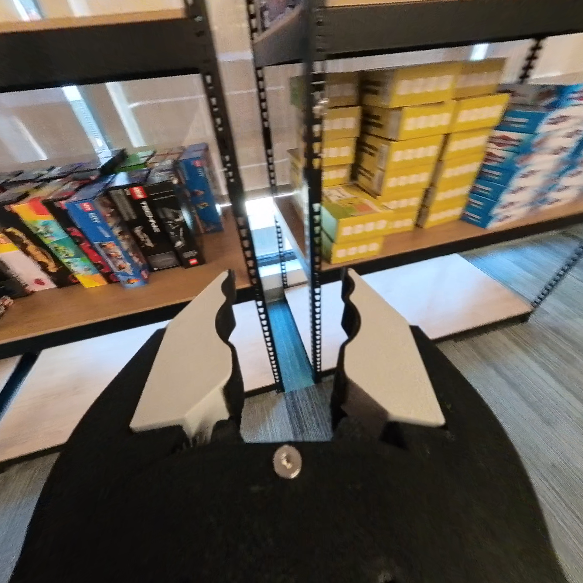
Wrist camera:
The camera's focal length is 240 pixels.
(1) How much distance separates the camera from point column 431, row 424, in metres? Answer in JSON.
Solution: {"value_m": 0.060}
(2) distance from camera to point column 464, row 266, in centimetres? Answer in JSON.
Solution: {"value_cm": 155.8}
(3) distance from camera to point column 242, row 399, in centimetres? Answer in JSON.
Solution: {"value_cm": 8.0}
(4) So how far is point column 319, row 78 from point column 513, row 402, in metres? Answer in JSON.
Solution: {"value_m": 1.365}
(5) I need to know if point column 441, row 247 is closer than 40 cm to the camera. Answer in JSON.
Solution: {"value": false}
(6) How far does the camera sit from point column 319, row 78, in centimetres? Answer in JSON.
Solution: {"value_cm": 43.0}
